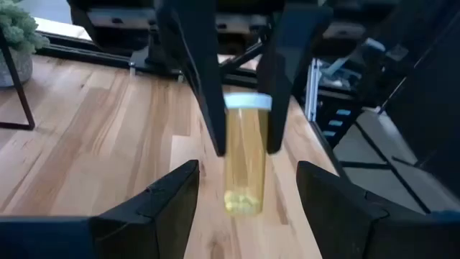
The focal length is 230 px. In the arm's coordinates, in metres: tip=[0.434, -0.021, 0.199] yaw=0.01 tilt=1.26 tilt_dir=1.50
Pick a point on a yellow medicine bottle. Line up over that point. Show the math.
Yellow medicine bottle: pixel (244, 165)
Where the gripper would land: (244, 190)
Error right in the picture ≈ -0.002 m
Error up in the picture ≈ 0.008 m
Picture right, in the arm's axes = (cos(yaw), sin(yaw)) = (cos(0.01), sin(0.01)) = (1.000, 0.010)
Picture up, in the arm's axes = (-sin(yaw), cos(yaw)) = (-0.010, 1.000)
Move = error right × picture right + error up × picture up = -0.002 × (1.000, 0.010) + 0.008 × (-0.010, 1.000) = (-0.002, 0.008) m
New position = tip + move = (0.434, -0.021) + (-0.002, 0.008) = (0.432, -0.013) m
Length of the move = √((-0.002)² + 0.008²) = 0.008 m
Lined up already (within 0.02 m)? 0.008 < 0.02, so yes
